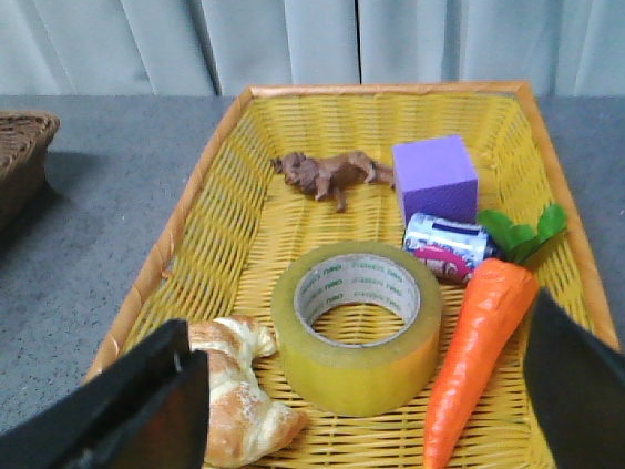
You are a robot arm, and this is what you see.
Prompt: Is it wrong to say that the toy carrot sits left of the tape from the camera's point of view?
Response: Yes

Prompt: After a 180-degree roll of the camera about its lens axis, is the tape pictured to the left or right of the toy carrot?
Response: Right

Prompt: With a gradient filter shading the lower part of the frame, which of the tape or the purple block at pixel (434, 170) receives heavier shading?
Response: The tape

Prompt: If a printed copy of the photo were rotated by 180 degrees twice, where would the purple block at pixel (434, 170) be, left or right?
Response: Right

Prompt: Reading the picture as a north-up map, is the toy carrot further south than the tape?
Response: No

